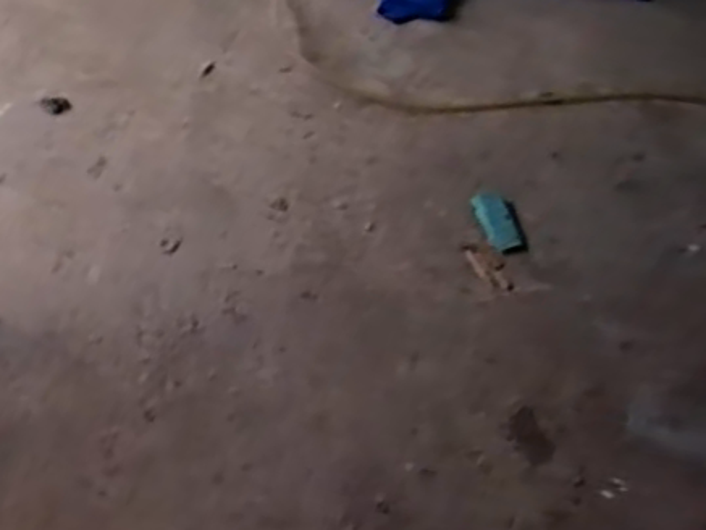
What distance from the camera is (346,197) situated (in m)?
1.338

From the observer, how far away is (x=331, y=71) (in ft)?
4.973

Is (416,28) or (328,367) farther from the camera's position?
(416,28)

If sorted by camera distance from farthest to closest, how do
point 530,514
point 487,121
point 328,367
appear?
point 487,121
point 328,367
point 530,514

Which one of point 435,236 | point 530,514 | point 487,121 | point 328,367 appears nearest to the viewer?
point 530,514

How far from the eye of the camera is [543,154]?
140.3 centimetres

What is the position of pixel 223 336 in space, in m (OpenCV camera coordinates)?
(-0.153, 0.085, 1.188)

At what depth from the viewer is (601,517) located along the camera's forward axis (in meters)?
1.038

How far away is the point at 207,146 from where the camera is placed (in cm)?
139.4

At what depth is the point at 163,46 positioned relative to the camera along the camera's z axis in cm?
153.4

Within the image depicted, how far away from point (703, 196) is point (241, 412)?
2.292 feet

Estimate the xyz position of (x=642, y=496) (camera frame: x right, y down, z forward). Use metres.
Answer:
(0.302, 0.242, 1.044)

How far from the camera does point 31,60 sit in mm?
1493

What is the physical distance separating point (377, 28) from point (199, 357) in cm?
67.9

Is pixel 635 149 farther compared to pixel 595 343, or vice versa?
pixel 635 149

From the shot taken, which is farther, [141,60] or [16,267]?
[141,60]

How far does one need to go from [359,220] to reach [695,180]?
474 millimetres

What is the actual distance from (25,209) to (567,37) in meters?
0.864

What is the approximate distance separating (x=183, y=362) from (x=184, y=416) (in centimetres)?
7.8

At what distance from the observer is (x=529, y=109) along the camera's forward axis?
1.465 meters

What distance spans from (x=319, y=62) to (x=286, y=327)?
0.512m

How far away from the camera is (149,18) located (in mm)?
1572

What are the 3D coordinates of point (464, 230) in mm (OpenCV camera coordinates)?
(146, -46, 1311)
